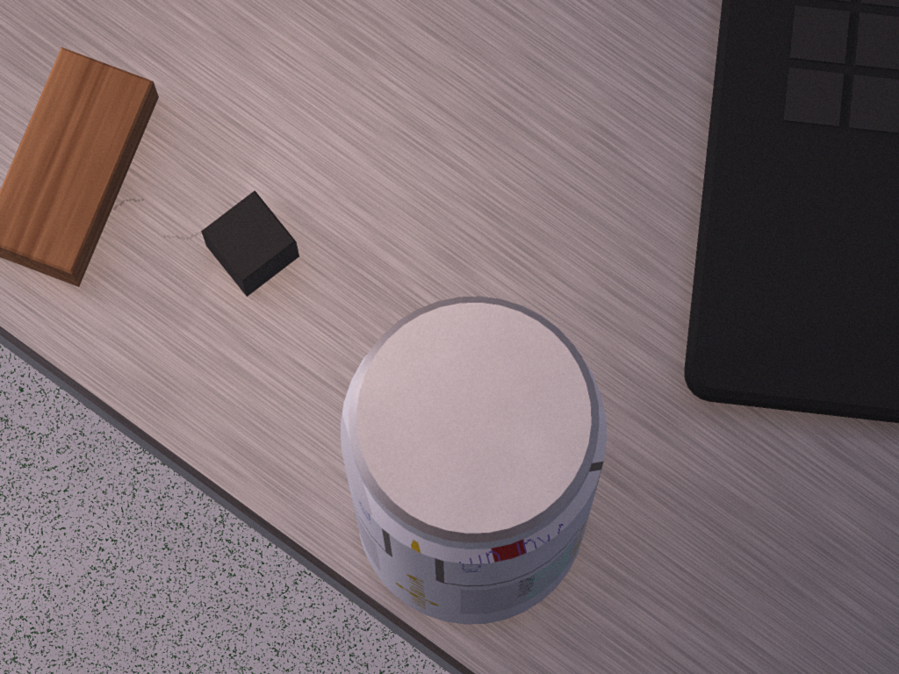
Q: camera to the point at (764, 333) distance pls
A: Maybe 89.5 cm.
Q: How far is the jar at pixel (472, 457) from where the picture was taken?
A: 74.5 cm, roughly.
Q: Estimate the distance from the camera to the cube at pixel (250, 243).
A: It's roughly 89.3 cm from the lens.
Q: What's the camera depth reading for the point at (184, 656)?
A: The point at (184, 656) sits about 161.7 cm away.
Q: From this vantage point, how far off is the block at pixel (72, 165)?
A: Looks like 89.9 cm.
